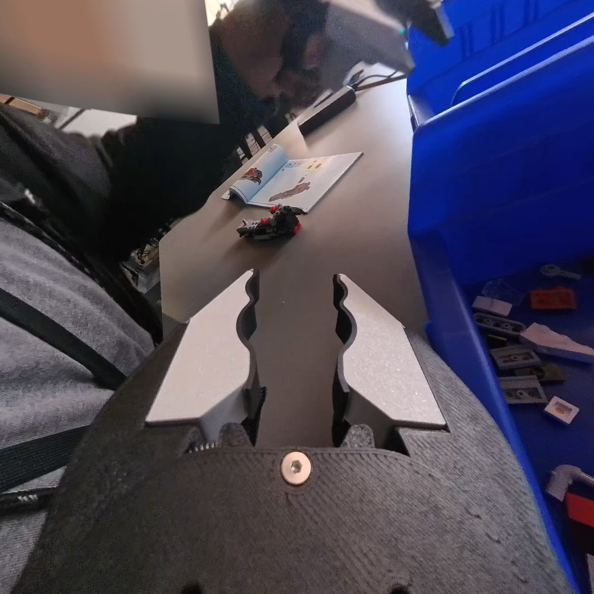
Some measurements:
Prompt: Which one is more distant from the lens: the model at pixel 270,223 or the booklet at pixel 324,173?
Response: The booklet sits farther back.

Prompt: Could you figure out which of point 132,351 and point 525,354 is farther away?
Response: Point 132,351 is deeper.

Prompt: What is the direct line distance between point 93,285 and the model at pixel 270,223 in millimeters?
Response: roughly 200 millimeters

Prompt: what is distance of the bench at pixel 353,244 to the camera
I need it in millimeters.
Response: Close to 250 millimeters.

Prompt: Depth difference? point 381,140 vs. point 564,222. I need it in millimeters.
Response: It's 226 millimeters farther away.

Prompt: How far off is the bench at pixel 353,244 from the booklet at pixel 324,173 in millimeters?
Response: It's about 189 millimeters.

